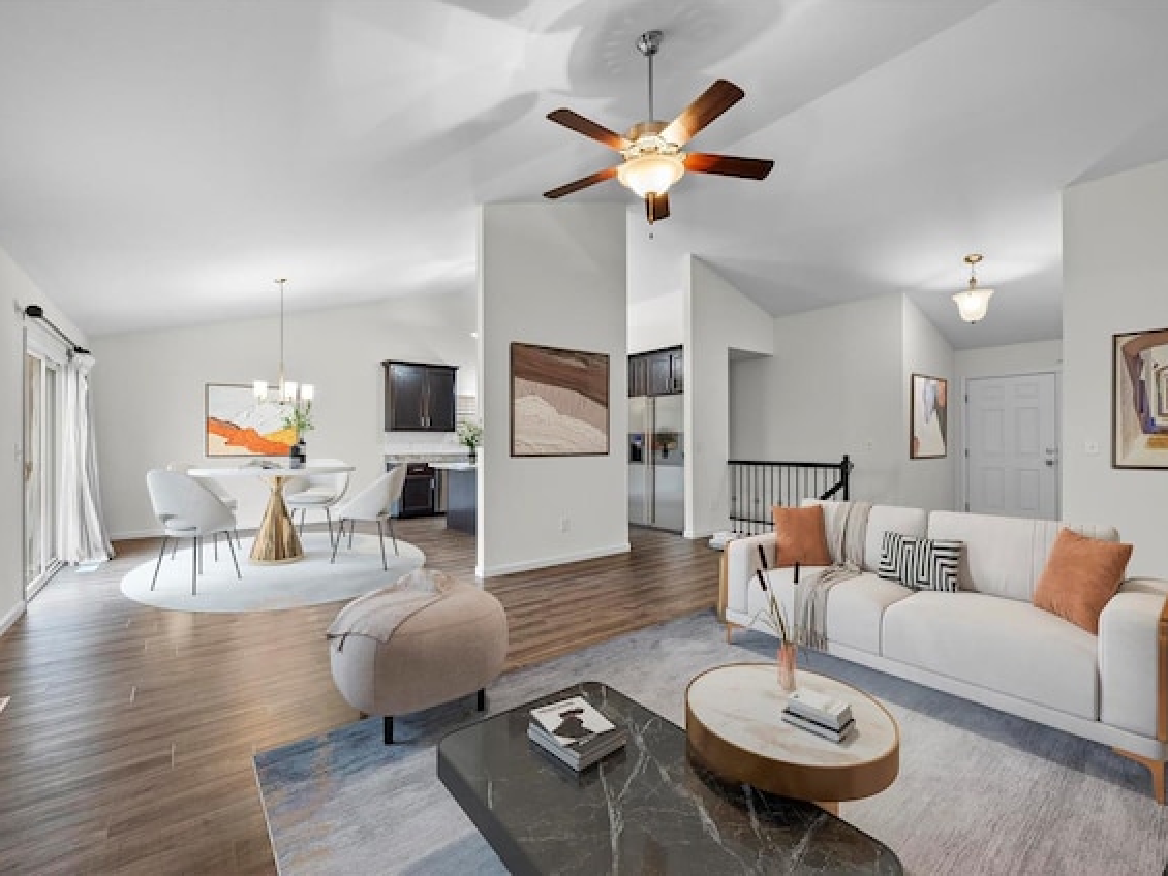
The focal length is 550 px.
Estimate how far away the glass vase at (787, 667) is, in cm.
168.2
